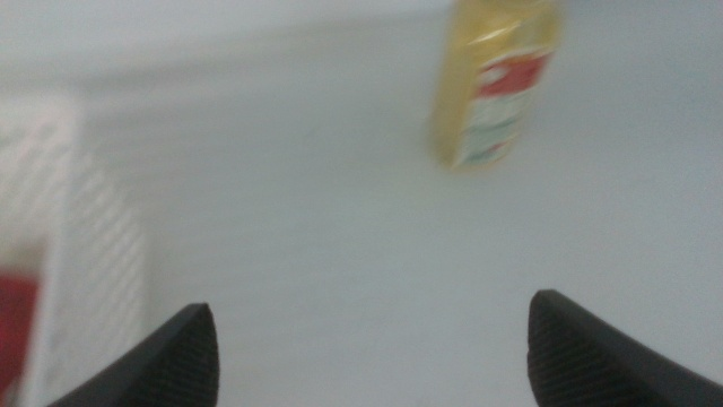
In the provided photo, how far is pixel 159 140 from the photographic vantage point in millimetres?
455

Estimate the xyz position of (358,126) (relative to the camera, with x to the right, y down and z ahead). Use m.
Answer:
(-0.002, -0.069, 0.456)

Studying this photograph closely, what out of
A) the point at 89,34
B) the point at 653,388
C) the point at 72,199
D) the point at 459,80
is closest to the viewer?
the point at 653,388

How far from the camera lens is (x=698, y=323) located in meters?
0.355

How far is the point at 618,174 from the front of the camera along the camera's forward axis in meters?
0.422

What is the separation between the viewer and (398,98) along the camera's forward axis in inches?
18.58

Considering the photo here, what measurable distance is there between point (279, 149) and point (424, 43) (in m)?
0.187

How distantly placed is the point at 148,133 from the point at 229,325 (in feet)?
0.657

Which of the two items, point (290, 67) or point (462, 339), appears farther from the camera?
point (290, 67)

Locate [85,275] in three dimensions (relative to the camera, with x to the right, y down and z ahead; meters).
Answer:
(-0.147, 0.039, 0.275)

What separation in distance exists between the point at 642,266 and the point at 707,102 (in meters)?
0.190

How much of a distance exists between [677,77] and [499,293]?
28.6cm

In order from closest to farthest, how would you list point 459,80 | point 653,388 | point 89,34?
point 653,388, point 459,80, point 89,34

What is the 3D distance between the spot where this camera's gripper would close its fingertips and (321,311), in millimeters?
255

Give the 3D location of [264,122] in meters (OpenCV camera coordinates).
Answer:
(-0.087, -0.073, 0.462)

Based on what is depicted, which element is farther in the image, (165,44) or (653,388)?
(165,44)

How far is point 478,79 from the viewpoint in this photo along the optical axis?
32.0cm

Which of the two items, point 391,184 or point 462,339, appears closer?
point 462,339

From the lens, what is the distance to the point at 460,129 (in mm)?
361

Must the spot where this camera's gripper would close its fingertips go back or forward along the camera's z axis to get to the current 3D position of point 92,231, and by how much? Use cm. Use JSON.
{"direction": "forward", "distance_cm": 17.4}

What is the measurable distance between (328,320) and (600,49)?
14.62 inches

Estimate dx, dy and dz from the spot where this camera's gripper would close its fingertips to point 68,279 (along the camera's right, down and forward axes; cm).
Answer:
(-14.6, 0.6, 13.1)

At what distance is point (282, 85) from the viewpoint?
48.5 cm

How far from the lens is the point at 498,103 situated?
13.37 inches

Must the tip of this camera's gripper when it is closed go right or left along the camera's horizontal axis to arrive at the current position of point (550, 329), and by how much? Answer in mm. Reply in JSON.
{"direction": "right", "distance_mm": 35}

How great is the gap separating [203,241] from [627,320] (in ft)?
1.035

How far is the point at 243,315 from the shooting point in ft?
1.209
